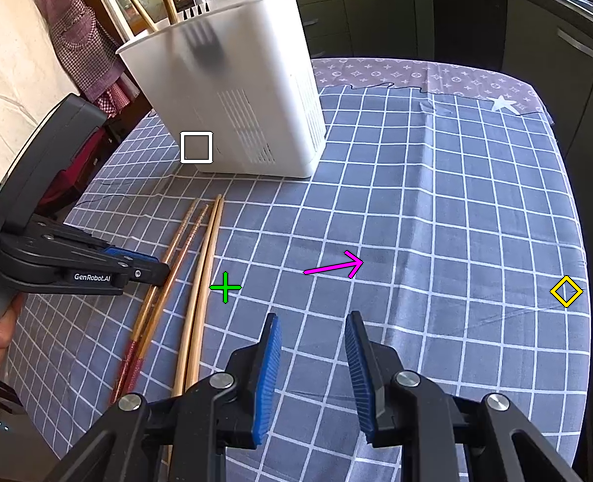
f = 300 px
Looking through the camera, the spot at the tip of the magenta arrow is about 20.1cm away.
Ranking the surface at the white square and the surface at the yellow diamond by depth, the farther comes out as the surface at the white square.
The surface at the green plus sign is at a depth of 21.8cm.
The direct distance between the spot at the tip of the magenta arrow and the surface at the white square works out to 18.1cm.
